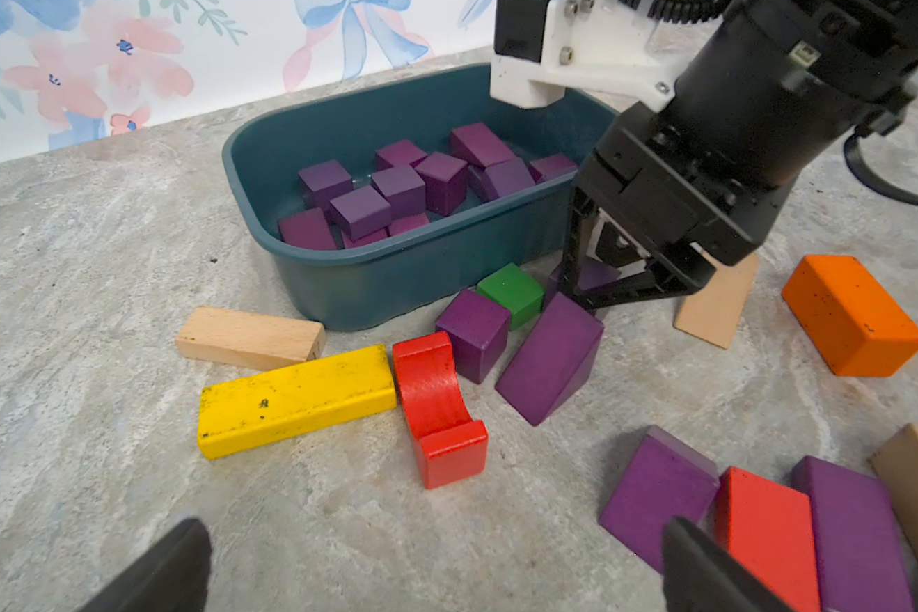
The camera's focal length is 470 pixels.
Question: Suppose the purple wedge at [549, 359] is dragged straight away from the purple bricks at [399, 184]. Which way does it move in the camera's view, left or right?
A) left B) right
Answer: B)

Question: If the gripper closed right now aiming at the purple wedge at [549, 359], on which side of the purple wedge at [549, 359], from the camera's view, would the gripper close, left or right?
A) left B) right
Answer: A)

